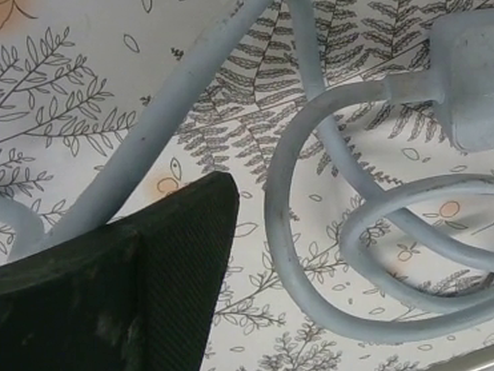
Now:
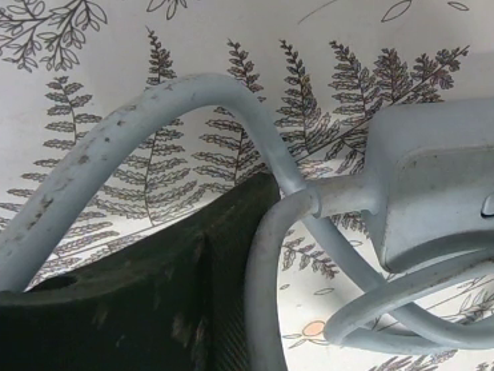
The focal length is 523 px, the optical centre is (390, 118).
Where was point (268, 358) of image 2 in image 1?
moved
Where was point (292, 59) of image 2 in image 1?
out of view
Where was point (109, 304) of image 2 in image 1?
on the gripper
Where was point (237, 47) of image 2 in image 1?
out of view
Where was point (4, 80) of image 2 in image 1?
out of view
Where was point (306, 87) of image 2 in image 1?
out of view
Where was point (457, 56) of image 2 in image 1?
out of view
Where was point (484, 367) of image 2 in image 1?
out of view
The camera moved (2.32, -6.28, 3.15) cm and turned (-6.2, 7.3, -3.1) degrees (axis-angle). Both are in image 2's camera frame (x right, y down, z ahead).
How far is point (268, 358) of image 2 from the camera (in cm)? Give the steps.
In image 1: it moved, so can't triangulate
Depth by eye ≈ 11.1 cm
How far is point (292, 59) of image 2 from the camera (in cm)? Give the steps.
In image 1: out of view, so can't triangulate
Depth by eye ≈ 13.5 cm
